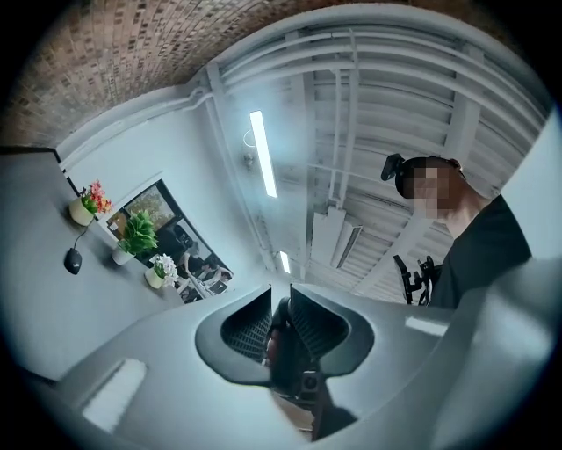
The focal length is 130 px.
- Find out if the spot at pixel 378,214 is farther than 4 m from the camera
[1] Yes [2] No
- [2]
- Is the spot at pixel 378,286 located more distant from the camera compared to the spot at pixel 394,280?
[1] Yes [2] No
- [1]
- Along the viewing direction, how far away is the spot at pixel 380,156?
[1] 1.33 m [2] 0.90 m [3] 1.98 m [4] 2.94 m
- [1]
